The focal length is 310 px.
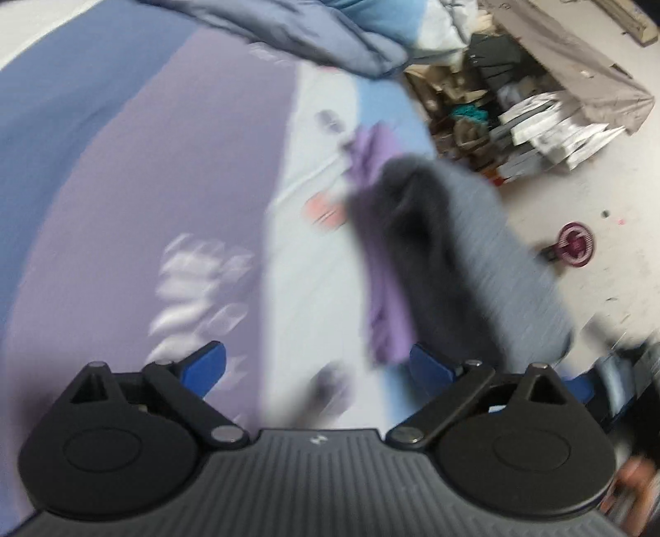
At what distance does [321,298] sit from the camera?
0.747 feet

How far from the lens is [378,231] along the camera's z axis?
0.283 metres

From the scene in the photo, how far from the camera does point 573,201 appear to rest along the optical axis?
1.507m

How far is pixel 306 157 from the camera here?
0.280 metres

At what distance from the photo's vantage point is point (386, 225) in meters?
0.274

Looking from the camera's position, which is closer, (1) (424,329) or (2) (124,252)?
(2) (124,252)

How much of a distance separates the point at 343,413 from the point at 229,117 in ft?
0.843

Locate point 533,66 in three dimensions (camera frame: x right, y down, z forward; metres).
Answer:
(1.323, -1.236, 1.165)

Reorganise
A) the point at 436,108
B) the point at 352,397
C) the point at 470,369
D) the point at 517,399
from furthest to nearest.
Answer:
the point at 436,108 → the point at 352,397 → the point at 470,369 → the point at 517,399

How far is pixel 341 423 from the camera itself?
0.199 metres

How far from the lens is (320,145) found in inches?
11.94

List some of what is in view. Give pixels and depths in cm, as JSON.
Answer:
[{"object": "purple cloth", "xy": [383, 289], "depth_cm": 24.5}, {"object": "bed", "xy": [124, 174], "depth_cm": 16.1}]

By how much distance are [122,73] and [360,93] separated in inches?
14.33

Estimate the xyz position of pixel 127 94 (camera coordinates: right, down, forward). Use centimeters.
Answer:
(-14.5, -13.9, 17.8)

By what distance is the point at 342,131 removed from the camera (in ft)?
1.128

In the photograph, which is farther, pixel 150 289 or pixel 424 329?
pixel 424 329

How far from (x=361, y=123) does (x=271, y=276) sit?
29.6 centimetres

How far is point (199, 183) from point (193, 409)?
0.546 ft
